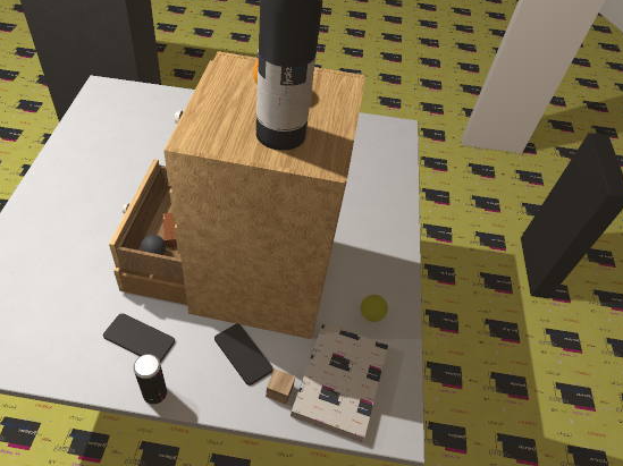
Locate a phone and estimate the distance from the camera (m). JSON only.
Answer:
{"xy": [243, 354], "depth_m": 1.188}

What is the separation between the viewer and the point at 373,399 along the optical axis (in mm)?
1130

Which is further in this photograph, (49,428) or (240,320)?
(49,428)

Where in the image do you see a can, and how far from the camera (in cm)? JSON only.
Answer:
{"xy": [150, 379], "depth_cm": 100.2}

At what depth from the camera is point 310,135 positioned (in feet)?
3.10

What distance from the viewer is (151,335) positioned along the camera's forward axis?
1193 millimetres

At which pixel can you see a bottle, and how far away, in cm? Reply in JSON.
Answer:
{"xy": [287, 49], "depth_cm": 77.4}

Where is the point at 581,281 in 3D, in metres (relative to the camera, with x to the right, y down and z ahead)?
(1.211, 0.224, 2.470)

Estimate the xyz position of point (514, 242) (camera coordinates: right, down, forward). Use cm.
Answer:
(95.8, 4.7, 259.1)

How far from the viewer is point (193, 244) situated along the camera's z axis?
105.1 centimetres

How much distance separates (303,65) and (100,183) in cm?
93.5

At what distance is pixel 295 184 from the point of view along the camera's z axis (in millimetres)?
890

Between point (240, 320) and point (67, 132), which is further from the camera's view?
point (67, 132)

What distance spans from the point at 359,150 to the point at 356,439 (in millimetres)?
943

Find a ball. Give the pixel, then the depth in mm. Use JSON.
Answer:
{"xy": [373, 307], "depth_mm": 1252}

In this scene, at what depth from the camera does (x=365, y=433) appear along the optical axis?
1.11 meters

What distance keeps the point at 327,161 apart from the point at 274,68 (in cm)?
18.1

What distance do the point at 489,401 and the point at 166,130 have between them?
1531mm

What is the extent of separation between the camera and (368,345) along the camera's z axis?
1.22 m

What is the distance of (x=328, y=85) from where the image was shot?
1051mm

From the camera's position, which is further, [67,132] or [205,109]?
[67,132]
